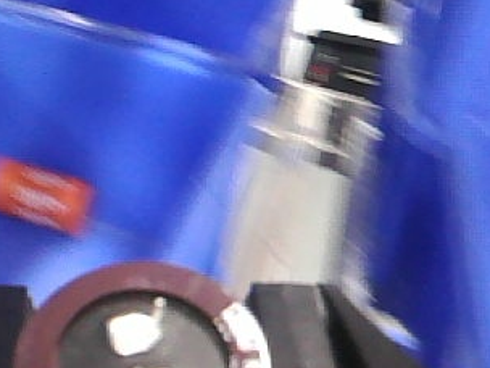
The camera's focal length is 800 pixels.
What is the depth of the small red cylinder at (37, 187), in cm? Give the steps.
Real span ≈ 4.5 cm
Endpoints: (27, 222), (44, 168)
Span in pixels = √((44 - 27)² + (222 - 168)²) = 57 px
Distance = focal length × real span / span in pixels = 800 × 4.5 / 57 = 63.2 cm
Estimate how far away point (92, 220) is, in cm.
65.2
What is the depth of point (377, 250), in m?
0.671
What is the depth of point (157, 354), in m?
0.086
